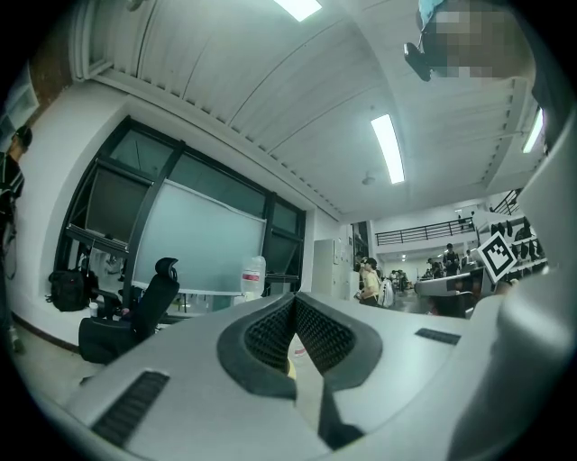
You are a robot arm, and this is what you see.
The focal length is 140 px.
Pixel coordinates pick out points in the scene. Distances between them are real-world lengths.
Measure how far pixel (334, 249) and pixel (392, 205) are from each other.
6.4 ft.
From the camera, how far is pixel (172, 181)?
4.3 ft.
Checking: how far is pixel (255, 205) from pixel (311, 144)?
4.3 ft.
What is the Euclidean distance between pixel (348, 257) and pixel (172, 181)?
10.5 ft.
